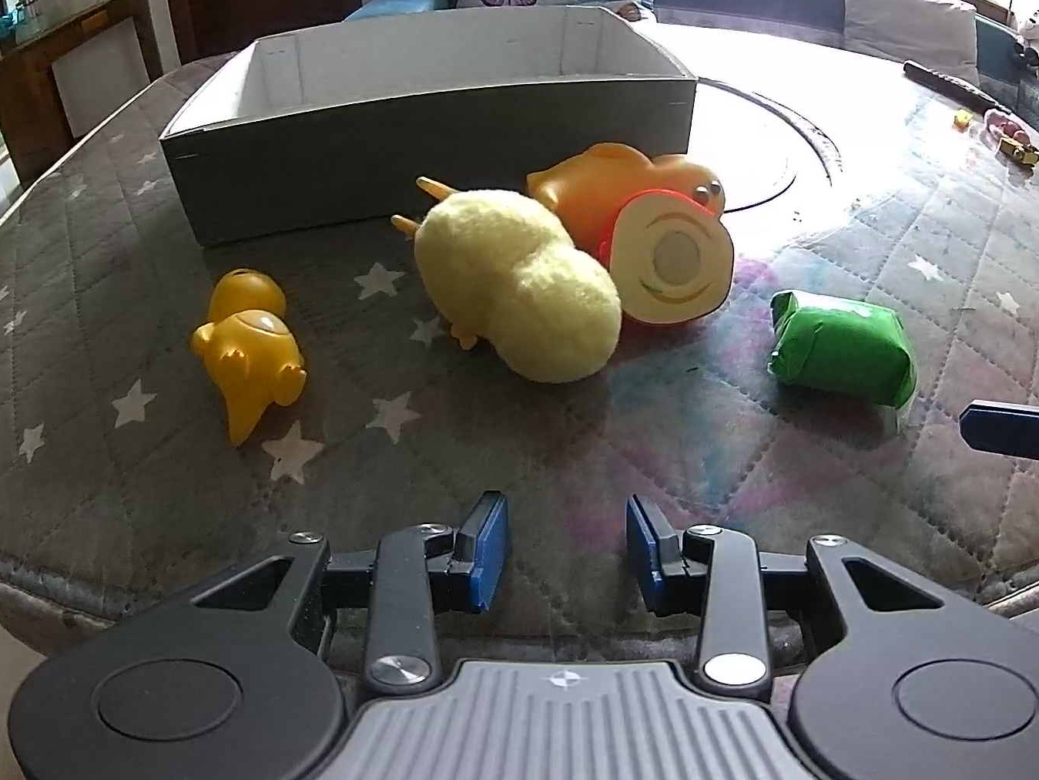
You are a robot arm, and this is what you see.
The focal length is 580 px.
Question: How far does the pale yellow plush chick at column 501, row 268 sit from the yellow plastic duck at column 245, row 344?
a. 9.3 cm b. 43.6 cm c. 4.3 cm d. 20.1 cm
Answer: a

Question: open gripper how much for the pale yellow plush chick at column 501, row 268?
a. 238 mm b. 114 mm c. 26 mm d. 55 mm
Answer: d

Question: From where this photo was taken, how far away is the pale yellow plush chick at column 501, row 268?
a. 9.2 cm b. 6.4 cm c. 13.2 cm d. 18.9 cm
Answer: d

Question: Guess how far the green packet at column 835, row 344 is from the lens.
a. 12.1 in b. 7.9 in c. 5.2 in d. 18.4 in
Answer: b

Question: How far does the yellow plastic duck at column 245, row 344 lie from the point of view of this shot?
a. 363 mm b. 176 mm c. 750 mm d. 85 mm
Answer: b

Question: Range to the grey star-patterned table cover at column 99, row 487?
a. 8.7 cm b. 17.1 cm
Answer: b

